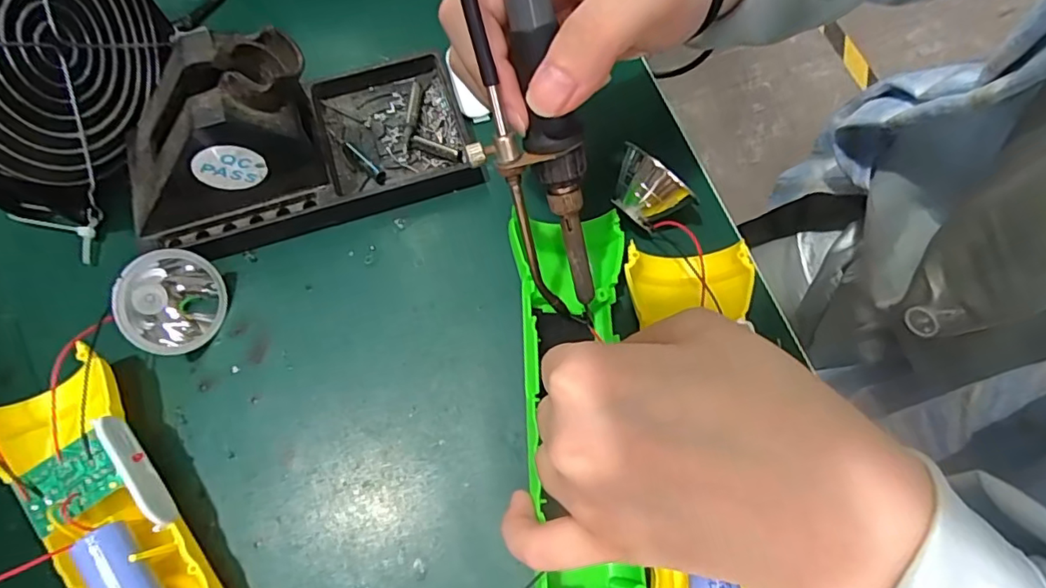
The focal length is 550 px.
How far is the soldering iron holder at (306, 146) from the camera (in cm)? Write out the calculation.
Edge pixels: (128, 166), (448, 77)
Actual size ≈ 15.0 cm
Size in the image = √((448 - 128)² + (166 - 77)²) = 332 px
Distance from the camera = focal length · actual size / size in the image = 550 · 15.0 / 332 = 24.8 cm
